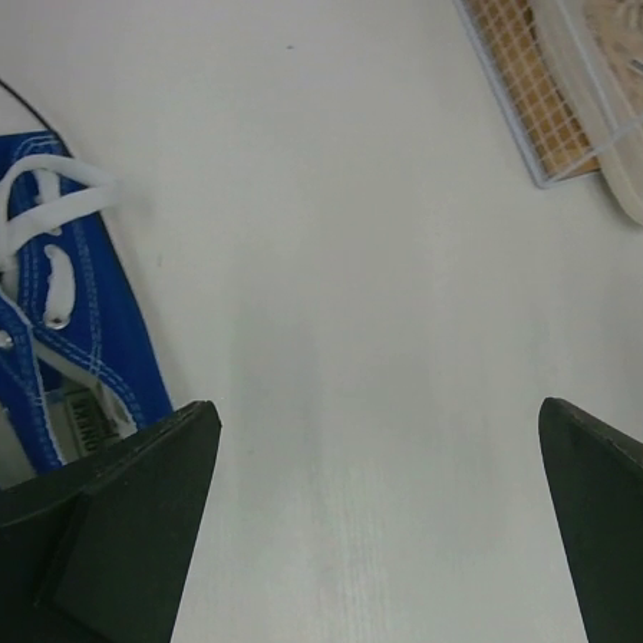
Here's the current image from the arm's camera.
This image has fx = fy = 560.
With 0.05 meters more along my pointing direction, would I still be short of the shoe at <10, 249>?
yep
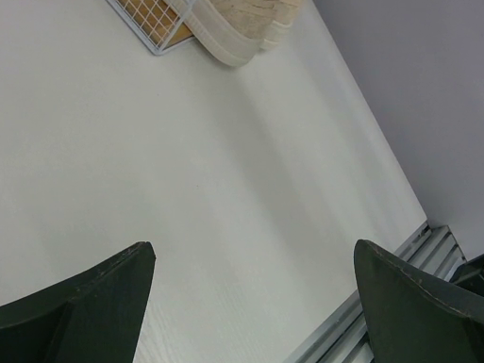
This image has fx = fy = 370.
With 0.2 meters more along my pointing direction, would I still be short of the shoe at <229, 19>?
yep
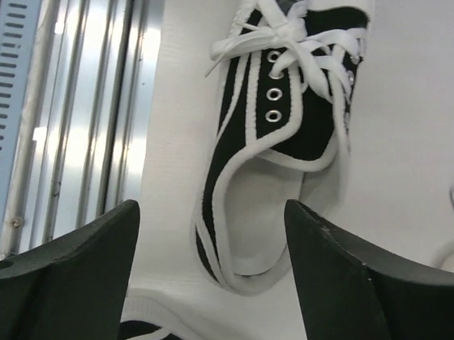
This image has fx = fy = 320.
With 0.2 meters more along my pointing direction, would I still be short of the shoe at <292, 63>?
nope
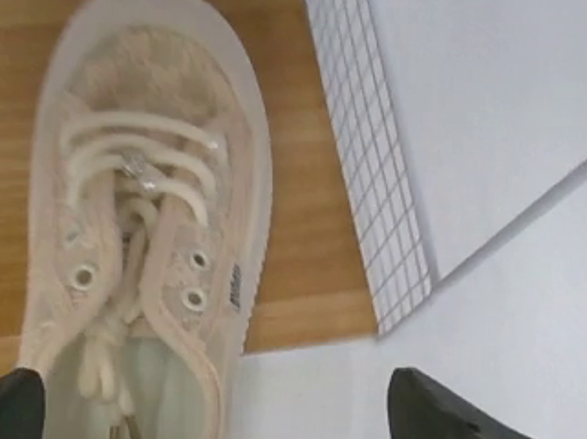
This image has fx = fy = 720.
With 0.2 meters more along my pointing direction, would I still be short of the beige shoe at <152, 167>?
nope
